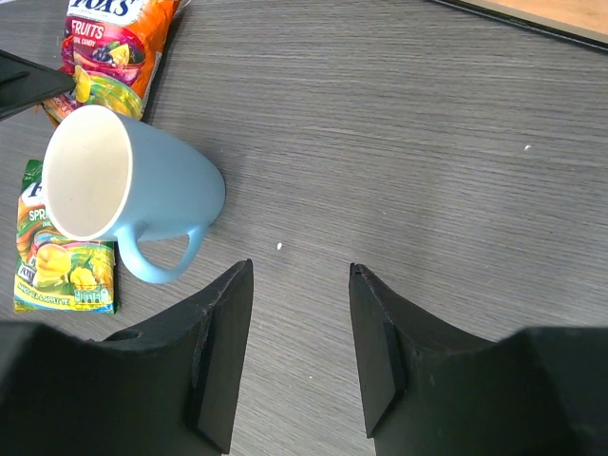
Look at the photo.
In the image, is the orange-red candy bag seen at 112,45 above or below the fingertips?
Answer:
In the image, the orange-red candy bag seen at 112,45 is above the fingertips.
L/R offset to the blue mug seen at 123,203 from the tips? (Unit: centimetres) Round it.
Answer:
It's 10 cm to the left.
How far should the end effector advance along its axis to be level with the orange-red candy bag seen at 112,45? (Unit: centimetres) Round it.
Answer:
23 cm along the approach axis.
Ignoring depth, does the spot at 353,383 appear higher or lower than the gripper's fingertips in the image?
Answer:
In the image, the spot at 353,383 appears lower than the gripper's fingertips.
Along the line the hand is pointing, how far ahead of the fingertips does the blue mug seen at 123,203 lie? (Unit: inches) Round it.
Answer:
Roughly 2 in.
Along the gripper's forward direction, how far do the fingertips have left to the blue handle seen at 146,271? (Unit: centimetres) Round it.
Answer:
3 cm forward.
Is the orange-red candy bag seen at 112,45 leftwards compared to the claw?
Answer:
yes
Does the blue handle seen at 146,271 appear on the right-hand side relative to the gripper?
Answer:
no
